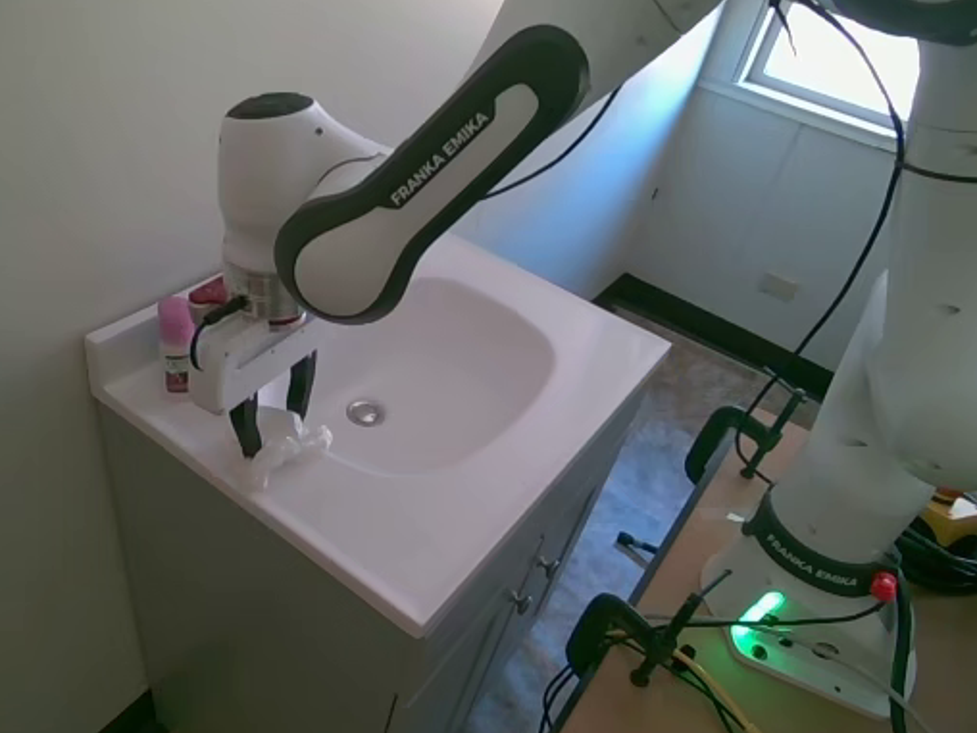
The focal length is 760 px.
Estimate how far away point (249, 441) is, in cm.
76.0
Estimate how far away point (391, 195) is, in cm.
50.6
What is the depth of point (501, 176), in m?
0.499
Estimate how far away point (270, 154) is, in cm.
58.0
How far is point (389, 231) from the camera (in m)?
0.518
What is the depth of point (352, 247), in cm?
52.2
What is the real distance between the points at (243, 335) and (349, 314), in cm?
14.5
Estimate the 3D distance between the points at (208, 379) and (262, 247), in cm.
12.4
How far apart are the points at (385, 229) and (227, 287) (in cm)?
20.9
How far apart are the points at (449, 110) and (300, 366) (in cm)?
36.1
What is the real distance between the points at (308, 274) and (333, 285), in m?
0.020
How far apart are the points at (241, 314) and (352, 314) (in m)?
0.157
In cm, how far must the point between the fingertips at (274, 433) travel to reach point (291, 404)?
3.9
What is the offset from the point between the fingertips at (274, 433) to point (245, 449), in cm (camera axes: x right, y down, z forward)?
-2.4, 1.5, -3.3
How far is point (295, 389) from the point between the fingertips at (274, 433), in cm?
5.3
